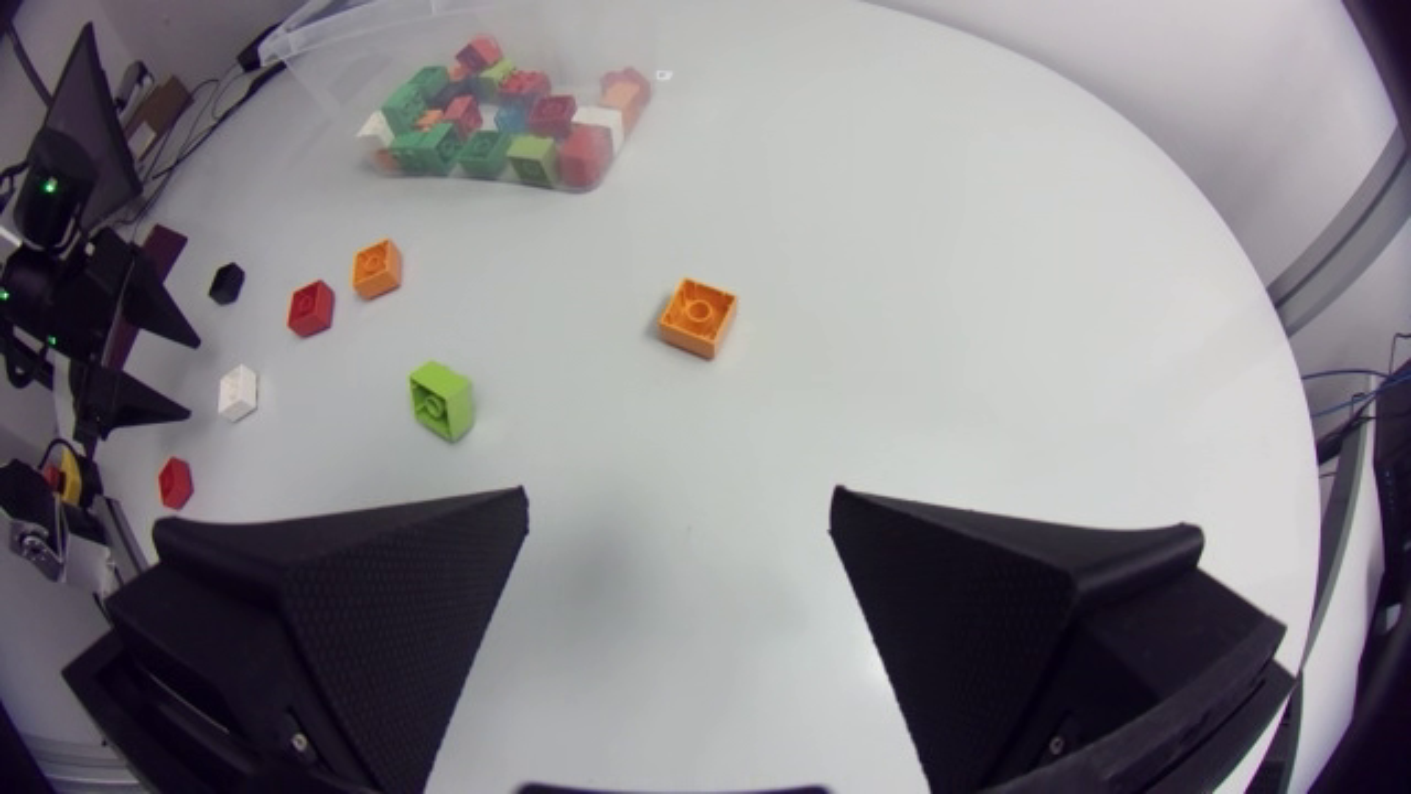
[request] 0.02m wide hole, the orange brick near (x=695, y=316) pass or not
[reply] no
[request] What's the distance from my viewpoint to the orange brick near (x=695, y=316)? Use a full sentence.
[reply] The camera is separated from the orange brick near (x=695, y=316) by 0.273m.
